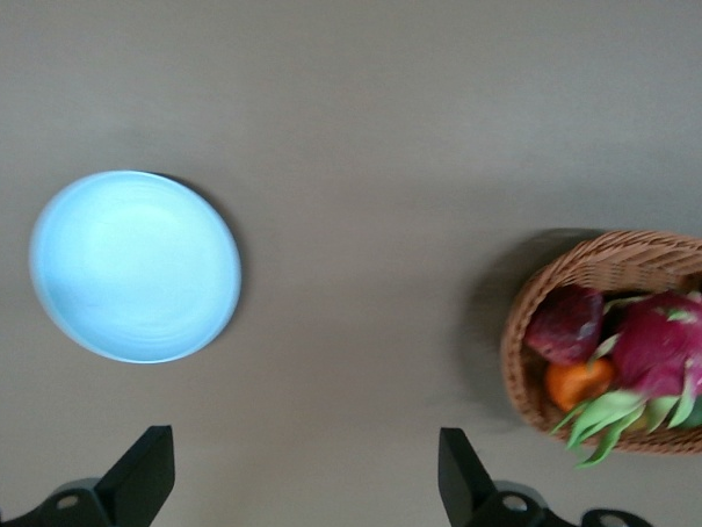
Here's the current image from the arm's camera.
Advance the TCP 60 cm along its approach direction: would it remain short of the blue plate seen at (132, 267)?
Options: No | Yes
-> No
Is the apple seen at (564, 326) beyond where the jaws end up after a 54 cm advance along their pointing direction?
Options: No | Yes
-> No
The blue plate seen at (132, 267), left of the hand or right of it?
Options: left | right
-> left
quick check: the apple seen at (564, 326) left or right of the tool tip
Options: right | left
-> right
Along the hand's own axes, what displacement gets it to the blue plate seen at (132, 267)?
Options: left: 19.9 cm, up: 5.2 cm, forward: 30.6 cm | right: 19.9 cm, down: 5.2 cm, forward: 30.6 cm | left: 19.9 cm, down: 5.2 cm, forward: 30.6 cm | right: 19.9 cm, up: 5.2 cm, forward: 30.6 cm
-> left: 19.9 cm, up: 5.2 cm, forward: 30.6 cm
